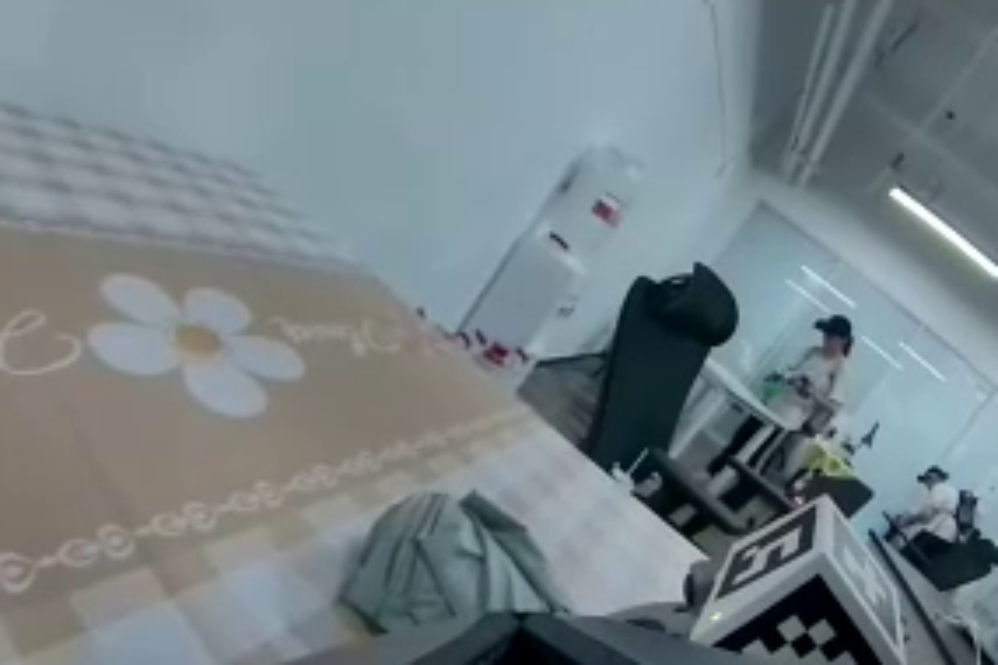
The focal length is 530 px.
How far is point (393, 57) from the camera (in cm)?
102.3
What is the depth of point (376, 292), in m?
0.725
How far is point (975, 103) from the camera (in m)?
2.919
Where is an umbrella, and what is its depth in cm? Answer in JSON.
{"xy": [439, 558], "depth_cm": 26.0}
